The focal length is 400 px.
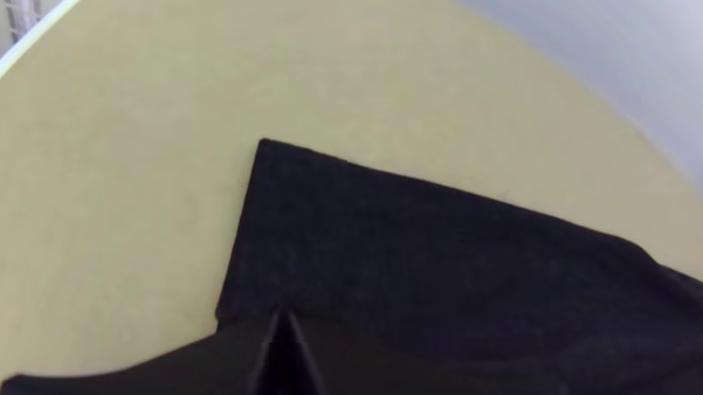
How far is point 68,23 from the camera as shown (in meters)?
0.222

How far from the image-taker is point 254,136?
0.224 metres

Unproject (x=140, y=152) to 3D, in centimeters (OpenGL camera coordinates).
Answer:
(-11.3, 2.6, -19.6)

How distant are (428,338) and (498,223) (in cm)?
9.2

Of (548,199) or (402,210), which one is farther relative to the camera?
(548,199)

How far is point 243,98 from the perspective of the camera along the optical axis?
236 mm

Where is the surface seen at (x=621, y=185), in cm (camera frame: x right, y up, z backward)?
(28.1, 1.6, -34.8)

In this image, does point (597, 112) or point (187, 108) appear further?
point (597, 112)

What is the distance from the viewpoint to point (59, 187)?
0.171 meters

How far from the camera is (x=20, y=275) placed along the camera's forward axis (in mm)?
143

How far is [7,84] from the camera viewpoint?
18.5 centimetres

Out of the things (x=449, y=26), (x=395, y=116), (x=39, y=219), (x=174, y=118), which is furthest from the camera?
(x=449, y=26)

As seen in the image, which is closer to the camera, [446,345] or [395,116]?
[446,345]

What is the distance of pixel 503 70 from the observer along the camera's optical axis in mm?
352

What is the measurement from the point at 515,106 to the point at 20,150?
0.369 metres

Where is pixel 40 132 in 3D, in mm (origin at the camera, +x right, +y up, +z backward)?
(-176, 41, -180)

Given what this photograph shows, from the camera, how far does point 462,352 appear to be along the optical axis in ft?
0.651

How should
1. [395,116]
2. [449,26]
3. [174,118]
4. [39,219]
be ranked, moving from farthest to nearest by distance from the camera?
1. [449,26]
2. [395,116]
3. [174,118]
4. [39,219]

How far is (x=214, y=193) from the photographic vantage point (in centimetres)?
20.0

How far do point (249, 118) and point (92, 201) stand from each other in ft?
0.334

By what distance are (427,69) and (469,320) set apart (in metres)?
0.195

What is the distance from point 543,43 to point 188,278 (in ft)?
1.652

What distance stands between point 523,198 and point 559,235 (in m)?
0.038
